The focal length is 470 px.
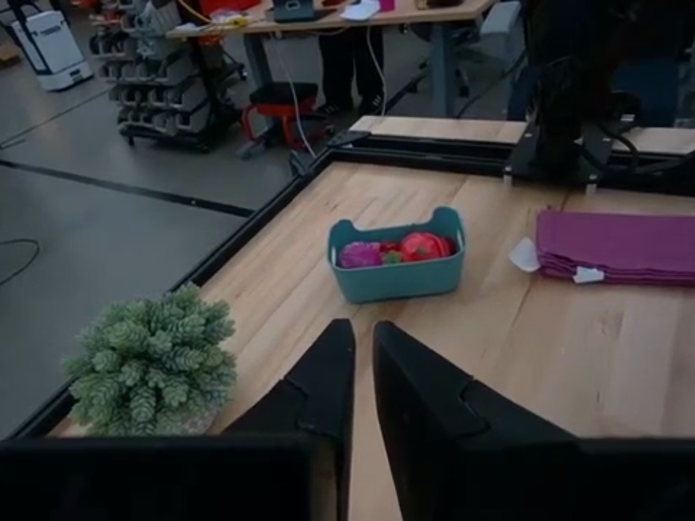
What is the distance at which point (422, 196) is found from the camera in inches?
27.73

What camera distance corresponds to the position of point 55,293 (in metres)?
2.131

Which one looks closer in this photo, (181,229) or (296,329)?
(296,329)

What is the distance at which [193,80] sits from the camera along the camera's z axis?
9.886 feet

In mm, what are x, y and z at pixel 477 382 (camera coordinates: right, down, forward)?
(20, 19, 75)

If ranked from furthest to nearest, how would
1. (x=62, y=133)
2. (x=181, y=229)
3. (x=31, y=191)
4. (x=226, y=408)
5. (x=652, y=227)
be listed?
(x=62, y=133), (x=31, y=191), (x=181, y=229), (x=652, y=227), (x=226, y=408)

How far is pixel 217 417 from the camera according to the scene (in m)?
0.452

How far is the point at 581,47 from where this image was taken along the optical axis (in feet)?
1.653

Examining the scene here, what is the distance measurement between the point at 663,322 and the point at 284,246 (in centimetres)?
44.6

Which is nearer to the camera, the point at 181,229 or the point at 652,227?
the point at 652,227

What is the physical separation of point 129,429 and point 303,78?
3.014 m

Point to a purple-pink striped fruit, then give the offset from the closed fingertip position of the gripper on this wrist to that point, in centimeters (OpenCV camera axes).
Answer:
(359, 256), offset (1.0, -2.4, 43.6)

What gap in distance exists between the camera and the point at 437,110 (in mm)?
2510

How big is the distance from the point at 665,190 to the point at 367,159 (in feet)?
1.402

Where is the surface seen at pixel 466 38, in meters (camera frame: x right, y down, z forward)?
(0.577, -1.081, 2.318)

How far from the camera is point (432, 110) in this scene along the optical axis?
287.2 cm

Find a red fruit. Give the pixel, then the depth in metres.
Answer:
(424,246), 0.536 metres

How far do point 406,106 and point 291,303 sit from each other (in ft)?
8.801

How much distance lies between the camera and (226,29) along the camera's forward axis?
2.313 meters
